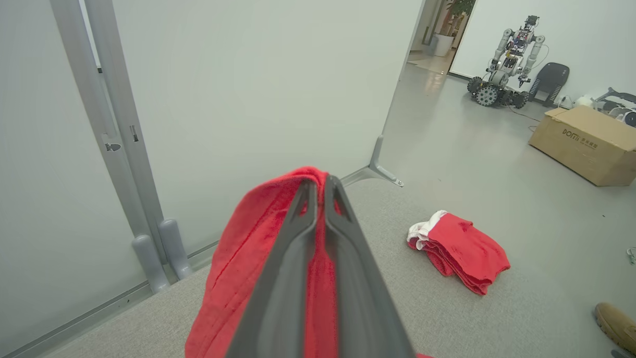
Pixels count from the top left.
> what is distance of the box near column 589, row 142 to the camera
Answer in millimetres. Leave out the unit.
1700
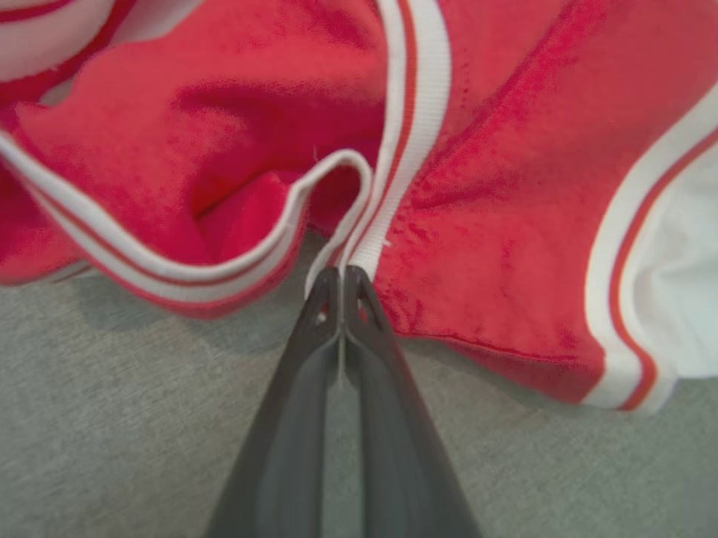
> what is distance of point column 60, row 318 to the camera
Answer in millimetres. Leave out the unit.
109
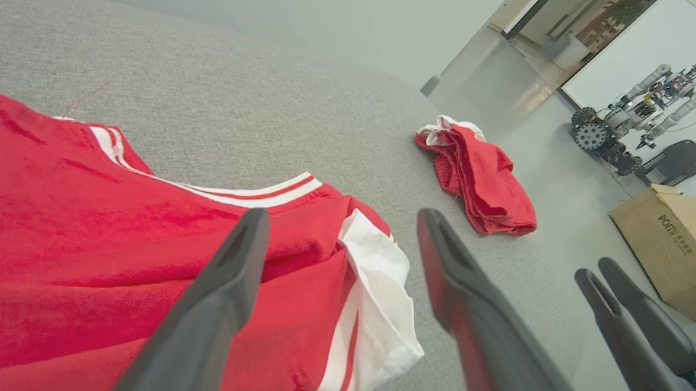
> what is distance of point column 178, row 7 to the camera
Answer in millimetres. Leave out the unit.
652
